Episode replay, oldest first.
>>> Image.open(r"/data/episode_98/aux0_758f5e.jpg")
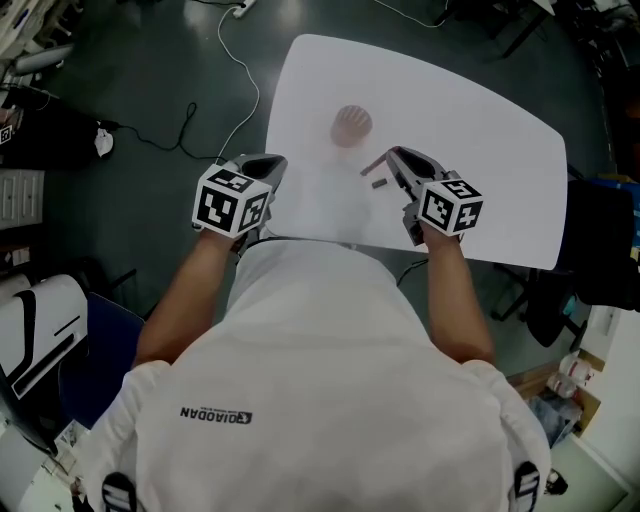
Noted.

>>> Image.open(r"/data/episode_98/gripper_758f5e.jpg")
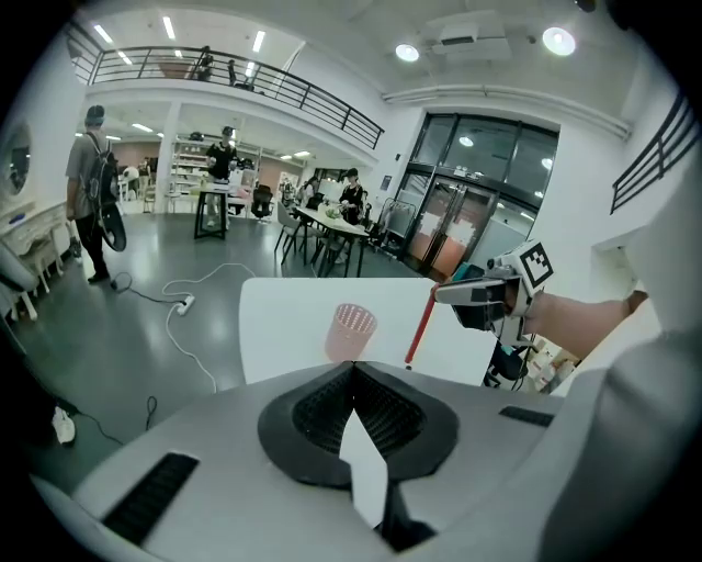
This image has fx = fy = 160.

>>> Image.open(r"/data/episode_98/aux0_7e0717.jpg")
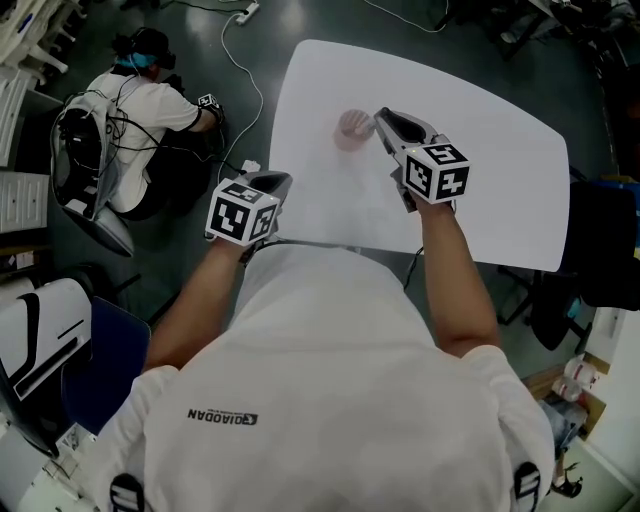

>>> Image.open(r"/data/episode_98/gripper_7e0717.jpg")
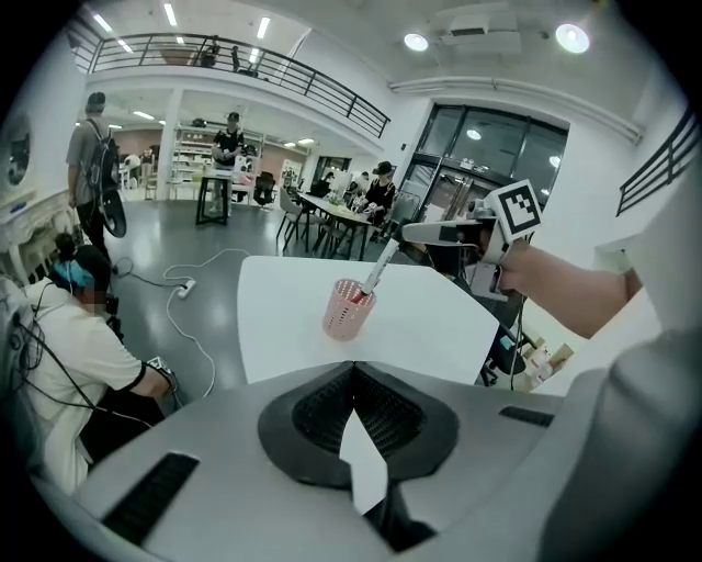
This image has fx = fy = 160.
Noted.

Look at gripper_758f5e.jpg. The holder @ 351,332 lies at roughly 295 mm from the camera.
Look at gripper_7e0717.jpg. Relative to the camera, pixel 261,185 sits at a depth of 3426 mm.
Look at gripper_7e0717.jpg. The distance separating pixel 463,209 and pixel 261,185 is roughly 4840 mm.
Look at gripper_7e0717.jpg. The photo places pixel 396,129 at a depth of 3805 mm.
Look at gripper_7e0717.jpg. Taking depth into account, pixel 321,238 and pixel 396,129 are 4417 mm apart.
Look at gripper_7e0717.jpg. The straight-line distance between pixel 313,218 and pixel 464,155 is 3984 mm.
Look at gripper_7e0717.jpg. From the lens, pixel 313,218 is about 2294 mm away.
